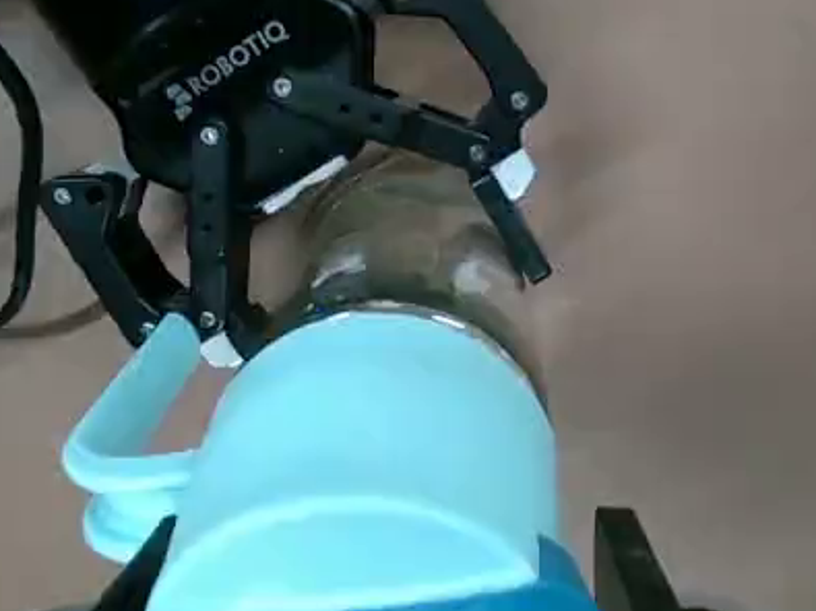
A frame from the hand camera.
(1) What distance is the lid at [354, 548] from the camera at?
Solution: About 10.5cm
(2) What distance is the jar at [420, 256] from the camera at?
Solution: About 19.6cm
(3) So if I just push forward from here, do I pass within 3cm of the jar at [420, 256]?
Solution: No
(4) what's the side-to-side gap from the fingers to the lid at [354, 548]
Solution: Left by 0.4cm
